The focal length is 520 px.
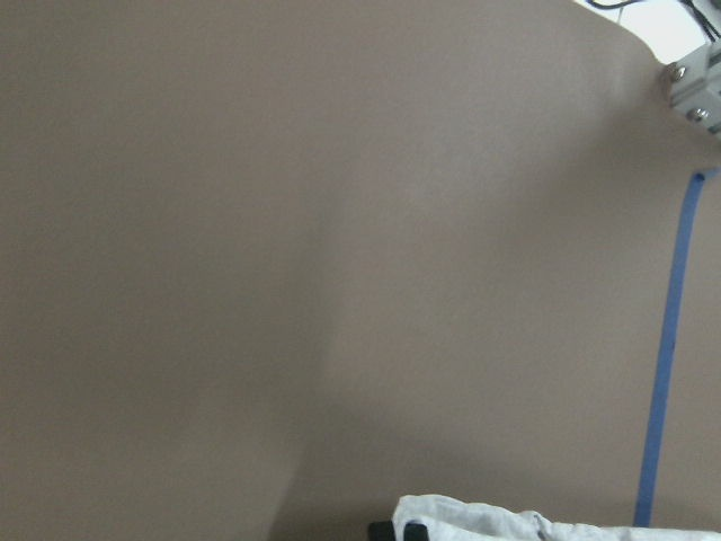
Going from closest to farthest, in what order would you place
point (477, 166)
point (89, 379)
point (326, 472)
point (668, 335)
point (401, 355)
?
point (89, 379), point (326, 472), point (401, 355), point (477, 166), point (668, 335)

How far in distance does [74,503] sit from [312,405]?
83 mm

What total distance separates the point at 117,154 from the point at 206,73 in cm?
4.9

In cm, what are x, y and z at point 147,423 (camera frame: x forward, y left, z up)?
(17.7, 7.2, -5.0)

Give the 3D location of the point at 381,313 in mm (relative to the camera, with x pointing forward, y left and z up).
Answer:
(215, -8, -17)

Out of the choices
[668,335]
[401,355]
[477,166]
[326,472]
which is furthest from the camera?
[668,335]

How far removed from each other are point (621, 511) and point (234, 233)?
0.691 ft

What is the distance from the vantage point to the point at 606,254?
26.5cm

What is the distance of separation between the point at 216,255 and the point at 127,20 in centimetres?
9.9

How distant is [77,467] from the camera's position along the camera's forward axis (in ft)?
0.55

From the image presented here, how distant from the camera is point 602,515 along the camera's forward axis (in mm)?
233

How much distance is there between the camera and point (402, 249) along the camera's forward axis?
0.740 feet

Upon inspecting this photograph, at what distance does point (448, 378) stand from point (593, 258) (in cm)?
10.2

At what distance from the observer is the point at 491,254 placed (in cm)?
24.1

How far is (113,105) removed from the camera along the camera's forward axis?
196 mm

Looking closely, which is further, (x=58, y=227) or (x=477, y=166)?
(x=477, y=166)

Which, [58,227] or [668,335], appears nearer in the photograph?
[58,227]

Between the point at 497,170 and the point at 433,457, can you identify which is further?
the point at 497,170

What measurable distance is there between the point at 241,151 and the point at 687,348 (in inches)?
9.53

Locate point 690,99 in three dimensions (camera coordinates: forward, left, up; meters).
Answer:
(0.308, -0.194, 0.103)

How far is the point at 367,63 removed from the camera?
0.784ft

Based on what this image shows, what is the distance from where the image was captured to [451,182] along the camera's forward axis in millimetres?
241

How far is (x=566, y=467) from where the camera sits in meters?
0.23
